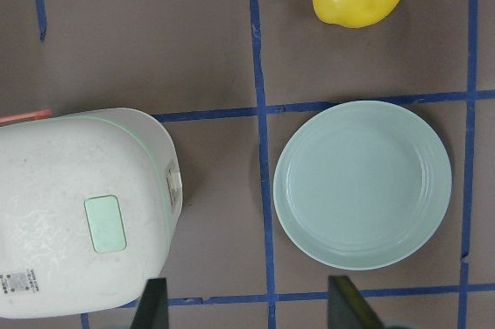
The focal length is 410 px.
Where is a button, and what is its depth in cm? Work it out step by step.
Location: (102, 208)
Endpoints: (100, 197), (111, 251)
Apparent span = √((111 - 100)² + (251 - 197)²) = 55 px
Actual span ≈ 4.4 cm
Distance from the camera = focal length × actual span / apparent span = 410 × 4.4 / 55 = 32.8 cm
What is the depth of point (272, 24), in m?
0.458
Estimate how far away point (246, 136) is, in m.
0.483
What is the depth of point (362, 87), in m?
0.466
